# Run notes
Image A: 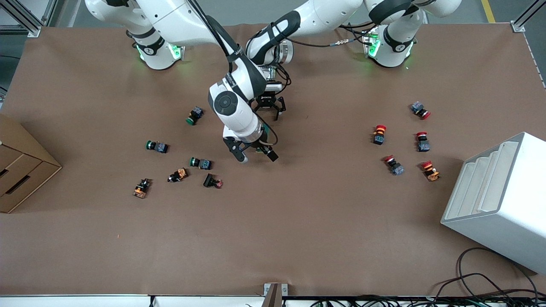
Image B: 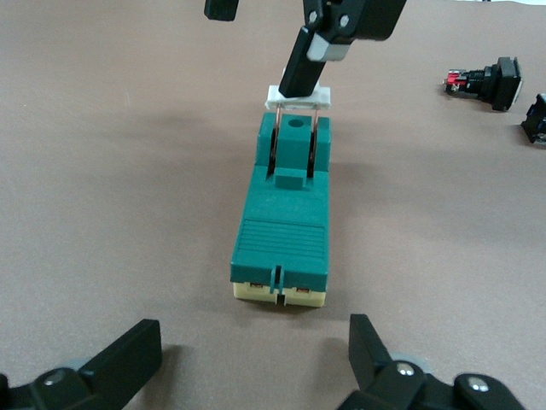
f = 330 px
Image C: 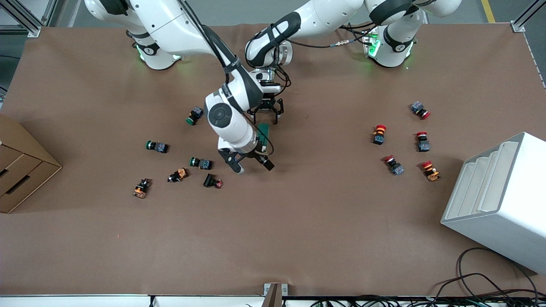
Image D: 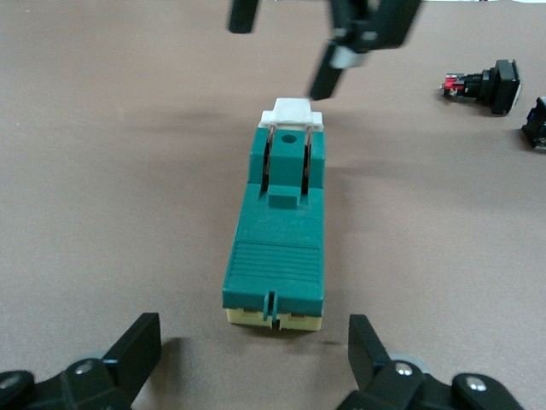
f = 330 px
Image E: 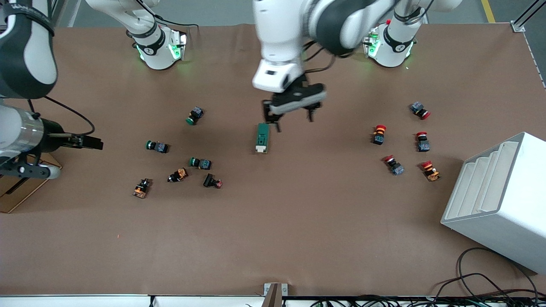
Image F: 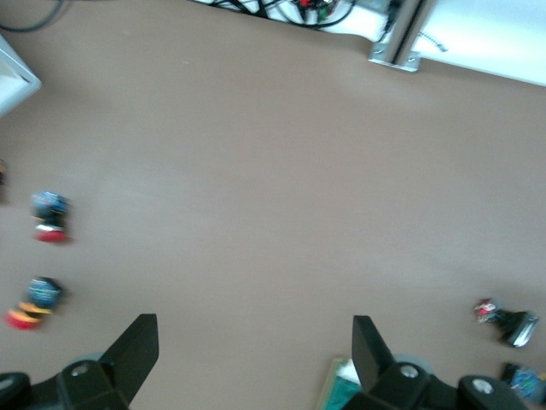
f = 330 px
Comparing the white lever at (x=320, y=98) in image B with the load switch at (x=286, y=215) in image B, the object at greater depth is the white lever.
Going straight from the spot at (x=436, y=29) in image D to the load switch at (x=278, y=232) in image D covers 20 inches.
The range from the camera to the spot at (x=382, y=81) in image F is 22 inches.
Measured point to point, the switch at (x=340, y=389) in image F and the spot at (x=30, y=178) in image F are 24 inches apart.
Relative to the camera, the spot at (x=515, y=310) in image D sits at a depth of 6 inches.
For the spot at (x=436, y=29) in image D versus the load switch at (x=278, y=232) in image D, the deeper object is the spot at (x=436, y=29) in image D.
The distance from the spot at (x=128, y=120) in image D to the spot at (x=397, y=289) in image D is 10 inches.
